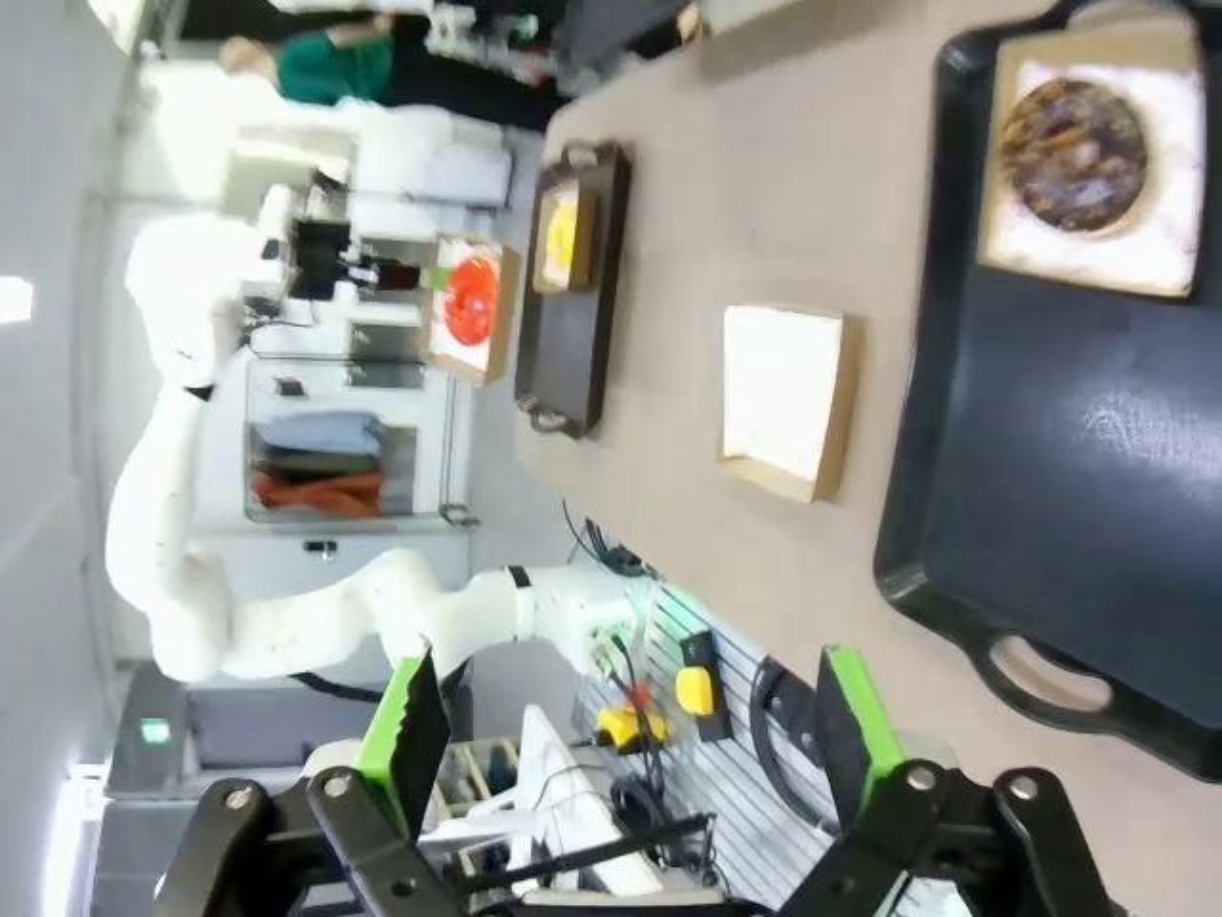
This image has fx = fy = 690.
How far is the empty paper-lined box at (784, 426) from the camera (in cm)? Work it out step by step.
Physical span ≈ 14.6 cm
Endpoints: (778, 495), (795, 310)
Span in pixels = √((795 − 778)² + (495 − 310)²) = 186 px
Depth = focal length × physical span ÷ span in pixels = 690 × 14.6 ÷ 186 = 54.2 cm
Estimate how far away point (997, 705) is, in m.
0.370
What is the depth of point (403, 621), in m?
0.902
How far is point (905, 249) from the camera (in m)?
0.436
